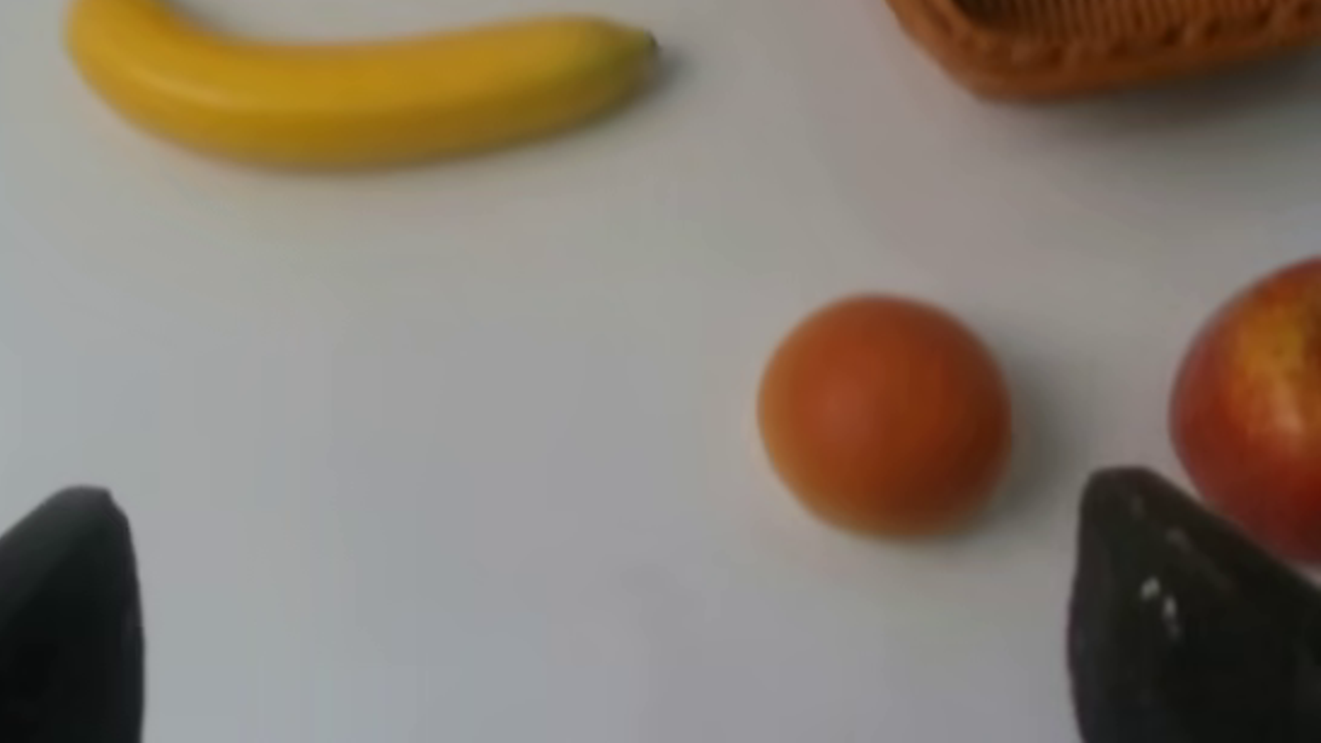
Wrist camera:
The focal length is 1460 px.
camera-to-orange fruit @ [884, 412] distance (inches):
14.7
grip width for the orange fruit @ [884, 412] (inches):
2.6
